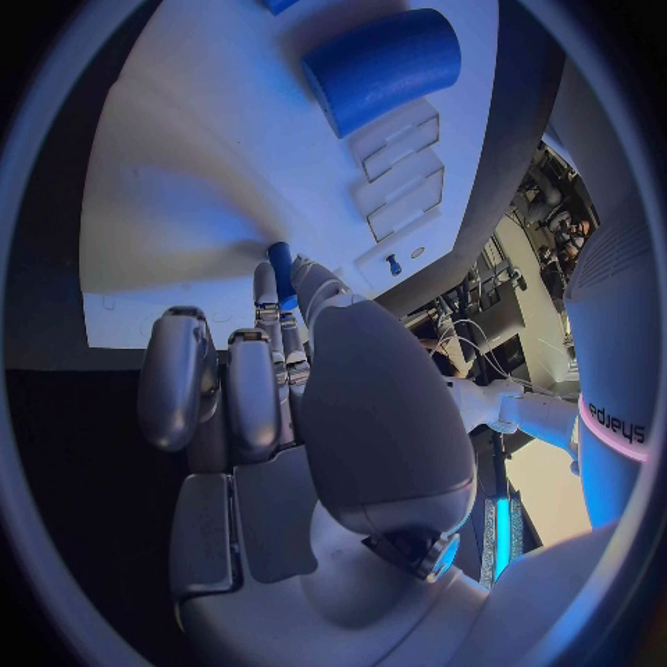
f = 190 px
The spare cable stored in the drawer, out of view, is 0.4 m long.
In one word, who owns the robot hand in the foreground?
Unknown
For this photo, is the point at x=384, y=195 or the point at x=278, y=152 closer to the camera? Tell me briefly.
Going with the point at x=278, y=152.
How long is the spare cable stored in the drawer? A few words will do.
0.4 m long
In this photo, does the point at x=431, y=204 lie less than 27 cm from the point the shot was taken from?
Yes.
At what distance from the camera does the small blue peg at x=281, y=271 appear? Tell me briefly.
The depth is 12.6 cm.
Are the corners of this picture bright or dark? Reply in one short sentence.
The corners of the picture are dark.
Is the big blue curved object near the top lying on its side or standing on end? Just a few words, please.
Lying on its side.
